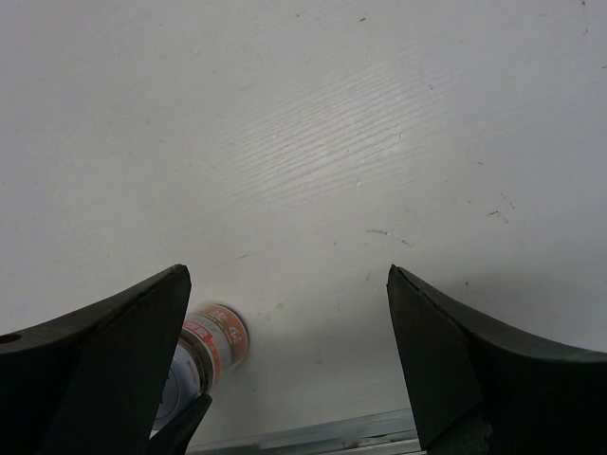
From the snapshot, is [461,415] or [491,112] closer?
[461,415]

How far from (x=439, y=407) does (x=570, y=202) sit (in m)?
0.227

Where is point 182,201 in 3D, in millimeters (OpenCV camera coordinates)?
(-108, -28, 329)

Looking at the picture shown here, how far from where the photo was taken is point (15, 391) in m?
0.060

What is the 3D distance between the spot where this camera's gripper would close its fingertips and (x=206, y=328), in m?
0.154

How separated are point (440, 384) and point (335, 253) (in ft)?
0.676

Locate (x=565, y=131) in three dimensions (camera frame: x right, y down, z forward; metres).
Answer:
(0.178, -0.069, 0.249)

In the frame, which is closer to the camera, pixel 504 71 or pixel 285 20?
pixel 504 71

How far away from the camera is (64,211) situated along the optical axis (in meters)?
0.363

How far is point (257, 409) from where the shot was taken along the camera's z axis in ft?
1.076

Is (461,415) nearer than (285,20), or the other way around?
(461,415)

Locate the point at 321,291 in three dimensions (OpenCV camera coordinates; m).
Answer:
(0.014, 0.048, 0.304)

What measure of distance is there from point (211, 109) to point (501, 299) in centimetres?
27.4

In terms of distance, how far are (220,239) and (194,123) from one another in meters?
0.102

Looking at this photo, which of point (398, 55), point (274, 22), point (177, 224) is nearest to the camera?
point (398, 55)

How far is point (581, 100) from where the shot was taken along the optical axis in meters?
0.246

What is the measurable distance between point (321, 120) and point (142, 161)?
16.8cm

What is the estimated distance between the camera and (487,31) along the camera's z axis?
0.257m

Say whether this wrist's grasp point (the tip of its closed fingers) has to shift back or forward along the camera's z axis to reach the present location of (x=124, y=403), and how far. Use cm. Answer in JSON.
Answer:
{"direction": "back", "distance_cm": 5.3}

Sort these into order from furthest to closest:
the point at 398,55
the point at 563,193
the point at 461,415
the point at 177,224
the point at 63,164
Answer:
the point at 63,164 > the point at 177,224 > the point at 398,55 > the point at 563,193 > the point at 461,415

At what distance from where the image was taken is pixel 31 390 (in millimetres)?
63

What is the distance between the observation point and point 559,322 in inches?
10.26

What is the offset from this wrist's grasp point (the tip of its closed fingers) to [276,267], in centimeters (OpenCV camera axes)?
(-1.7, 1.2, 16.2)

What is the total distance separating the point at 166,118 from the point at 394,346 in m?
0.273

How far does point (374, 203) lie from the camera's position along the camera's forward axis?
28.7 cm

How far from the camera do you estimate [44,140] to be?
36.3 centimetres

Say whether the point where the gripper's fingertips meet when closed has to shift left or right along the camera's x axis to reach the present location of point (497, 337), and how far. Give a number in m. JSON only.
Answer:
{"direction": "right", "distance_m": 0.047}
